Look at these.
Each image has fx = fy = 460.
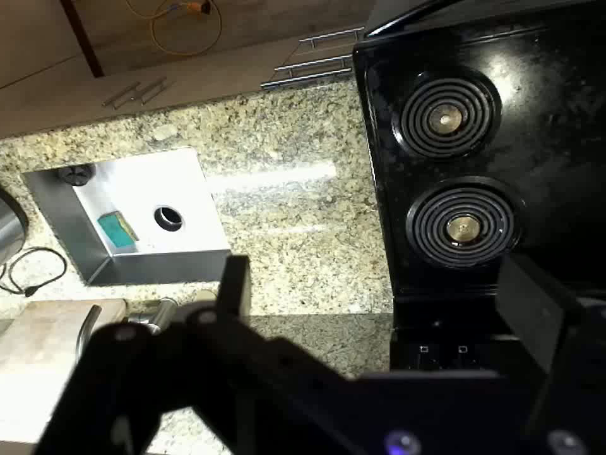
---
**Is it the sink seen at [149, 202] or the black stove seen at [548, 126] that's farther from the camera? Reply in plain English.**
Farther: the sink

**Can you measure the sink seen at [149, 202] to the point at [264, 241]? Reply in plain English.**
37.2cm or so.

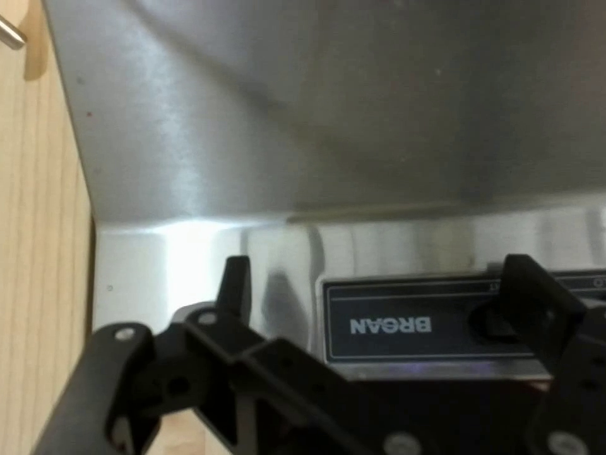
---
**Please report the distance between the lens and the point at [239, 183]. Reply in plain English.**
It's 17.1cm away.

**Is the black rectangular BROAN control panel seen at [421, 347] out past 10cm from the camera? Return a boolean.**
True

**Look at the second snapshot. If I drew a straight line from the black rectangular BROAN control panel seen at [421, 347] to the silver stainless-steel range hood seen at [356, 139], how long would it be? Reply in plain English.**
The distance is about 8.0cm.

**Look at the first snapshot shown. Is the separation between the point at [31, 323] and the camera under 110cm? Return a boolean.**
False

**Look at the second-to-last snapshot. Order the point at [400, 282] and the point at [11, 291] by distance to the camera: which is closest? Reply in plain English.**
Closer: the point at [400, 282]

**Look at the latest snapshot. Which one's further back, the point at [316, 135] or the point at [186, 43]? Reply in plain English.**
It would be the point at [316, 135].

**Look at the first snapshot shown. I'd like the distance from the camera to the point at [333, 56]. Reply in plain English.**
About 106.4cm.

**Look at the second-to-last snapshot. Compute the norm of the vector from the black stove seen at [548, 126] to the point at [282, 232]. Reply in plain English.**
61.3cm

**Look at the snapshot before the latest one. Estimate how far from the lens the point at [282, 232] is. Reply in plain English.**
It's roughly 115.3cm from the lens.

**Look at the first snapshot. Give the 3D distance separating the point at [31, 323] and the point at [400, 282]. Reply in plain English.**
It comes to 126.1cm.

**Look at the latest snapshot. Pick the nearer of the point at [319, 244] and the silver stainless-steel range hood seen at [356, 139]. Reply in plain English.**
Pretty sure it's the silver stainless-steel range hood seen at [356, 139].

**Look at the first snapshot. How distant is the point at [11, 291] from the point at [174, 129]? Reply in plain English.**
My estimate is 98.5cm.

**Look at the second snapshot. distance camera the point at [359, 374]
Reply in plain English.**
I'd estimate 17.2cm.

